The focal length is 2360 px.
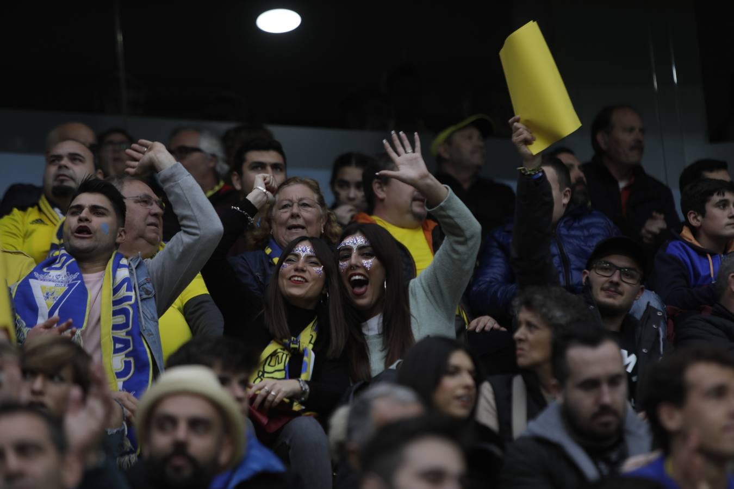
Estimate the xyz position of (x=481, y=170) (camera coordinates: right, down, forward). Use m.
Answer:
(0.93, -0.60, 19.05)

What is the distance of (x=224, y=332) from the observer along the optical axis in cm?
1209

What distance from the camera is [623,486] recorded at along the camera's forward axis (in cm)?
750

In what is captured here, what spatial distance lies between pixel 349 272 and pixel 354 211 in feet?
13.3

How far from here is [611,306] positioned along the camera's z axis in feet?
39.7

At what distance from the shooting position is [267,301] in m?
11.7

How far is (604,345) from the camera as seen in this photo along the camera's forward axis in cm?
916

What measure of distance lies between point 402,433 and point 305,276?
13.7 feet

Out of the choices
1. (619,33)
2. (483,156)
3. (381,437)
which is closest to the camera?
(381,437)

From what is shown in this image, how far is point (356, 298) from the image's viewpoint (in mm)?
11656

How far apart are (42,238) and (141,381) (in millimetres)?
3197

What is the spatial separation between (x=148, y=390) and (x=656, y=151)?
1162 cm

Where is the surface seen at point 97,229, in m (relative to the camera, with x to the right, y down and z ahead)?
(-1.27, -0.07, 11.09)

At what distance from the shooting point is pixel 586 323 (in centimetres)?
1001

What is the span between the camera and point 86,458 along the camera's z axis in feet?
26.2

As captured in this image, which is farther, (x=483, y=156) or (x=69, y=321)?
(x=483, y=156)

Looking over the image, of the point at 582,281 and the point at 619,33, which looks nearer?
the point at 582,281

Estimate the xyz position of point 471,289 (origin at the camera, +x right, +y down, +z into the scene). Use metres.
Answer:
(0.60, 0.26, 13.53)

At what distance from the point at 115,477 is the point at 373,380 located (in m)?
2.79

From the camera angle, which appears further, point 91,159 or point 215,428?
point 91,159

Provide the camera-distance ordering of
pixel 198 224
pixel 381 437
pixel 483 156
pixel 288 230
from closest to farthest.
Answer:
pixel 381 437, pixel 198 224, pixel 288 230, pixel 483 156

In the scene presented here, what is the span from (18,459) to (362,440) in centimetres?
136

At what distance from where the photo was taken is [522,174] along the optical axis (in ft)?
37.9
